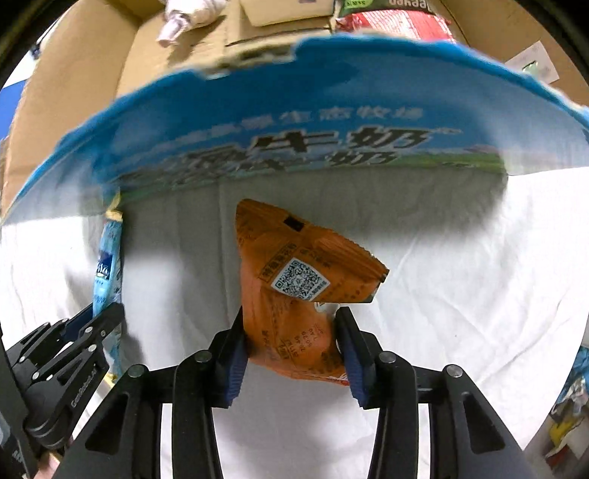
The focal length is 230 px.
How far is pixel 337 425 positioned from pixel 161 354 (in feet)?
0.522

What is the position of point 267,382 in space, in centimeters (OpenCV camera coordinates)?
(-2.0, 10.4, 14.6)

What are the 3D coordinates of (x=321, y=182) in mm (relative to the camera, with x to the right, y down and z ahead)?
(16, -34, 133)

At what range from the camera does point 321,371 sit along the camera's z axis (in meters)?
0.086

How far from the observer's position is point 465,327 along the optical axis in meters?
0.126

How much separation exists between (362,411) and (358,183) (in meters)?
0.167

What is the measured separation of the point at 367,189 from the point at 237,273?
0.310 ft

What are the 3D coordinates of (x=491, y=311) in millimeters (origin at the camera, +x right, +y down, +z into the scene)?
(149, 51, 122)

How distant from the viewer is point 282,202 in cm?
13.6

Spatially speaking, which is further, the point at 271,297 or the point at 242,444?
the point at 242,444

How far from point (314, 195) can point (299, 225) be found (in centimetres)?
4.6

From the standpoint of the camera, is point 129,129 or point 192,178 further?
point 192,178

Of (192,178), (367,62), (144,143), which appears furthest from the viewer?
(192,178)

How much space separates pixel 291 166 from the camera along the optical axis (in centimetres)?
12.3

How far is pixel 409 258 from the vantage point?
0.425 ft

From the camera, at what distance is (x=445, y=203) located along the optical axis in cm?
12.4

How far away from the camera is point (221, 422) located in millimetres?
155

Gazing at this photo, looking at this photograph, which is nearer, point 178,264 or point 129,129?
point 129,129

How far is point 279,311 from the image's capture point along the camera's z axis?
87mm

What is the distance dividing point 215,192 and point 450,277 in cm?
16.3

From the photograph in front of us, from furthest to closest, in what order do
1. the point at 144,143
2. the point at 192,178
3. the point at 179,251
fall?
the point at 179,251, the point at 192,178, the point at 144,143

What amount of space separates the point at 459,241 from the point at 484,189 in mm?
44

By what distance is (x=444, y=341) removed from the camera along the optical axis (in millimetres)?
129
